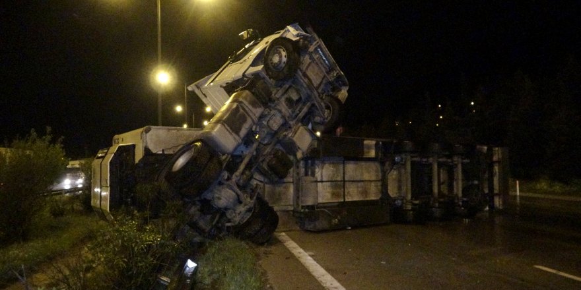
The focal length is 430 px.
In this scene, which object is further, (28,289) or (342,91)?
(342,91)

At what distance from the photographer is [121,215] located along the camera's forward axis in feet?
17.8

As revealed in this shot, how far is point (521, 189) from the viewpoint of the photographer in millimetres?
27500

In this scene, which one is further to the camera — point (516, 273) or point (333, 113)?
point (333, 113)

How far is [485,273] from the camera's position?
681 centimetres

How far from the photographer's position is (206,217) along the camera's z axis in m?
8.34

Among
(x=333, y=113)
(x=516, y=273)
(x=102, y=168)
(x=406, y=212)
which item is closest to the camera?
(x=516, y=273)

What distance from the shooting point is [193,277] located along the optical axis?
5352 millimetres

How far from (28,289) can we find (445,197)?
11103 millimetres

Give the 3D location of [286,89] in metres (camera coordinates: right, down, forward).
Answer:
(-0.08, -1.17, 9.08)

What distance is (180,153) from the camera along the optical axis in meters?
7.80

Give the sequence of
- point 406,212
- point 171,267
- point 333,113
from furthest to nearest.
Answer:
point 406,212
point 333,113
point 171,267

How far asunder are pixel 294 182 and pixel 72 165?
738 inches

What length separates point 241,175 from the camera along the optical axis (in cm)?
849

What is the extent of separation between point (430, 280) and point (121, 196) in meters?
5.48

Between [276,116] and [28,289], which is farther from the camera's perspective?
[276,116]

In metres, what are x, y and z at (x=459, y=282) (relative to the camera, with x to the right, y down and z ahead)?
(2.48, 2.03, 6.28)

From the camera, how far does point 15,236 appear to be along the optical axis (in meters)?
8.95

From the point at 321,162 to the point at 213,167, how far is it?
11.9 feet

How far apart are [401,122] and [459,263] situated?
51.0 meters

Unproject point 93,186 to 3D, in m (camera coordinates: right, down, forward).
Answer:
(-4.01, 0.84, 8.67)

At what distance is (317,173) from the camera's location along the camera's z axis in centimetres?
1053

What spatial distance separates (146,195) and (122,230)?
1.88 metres
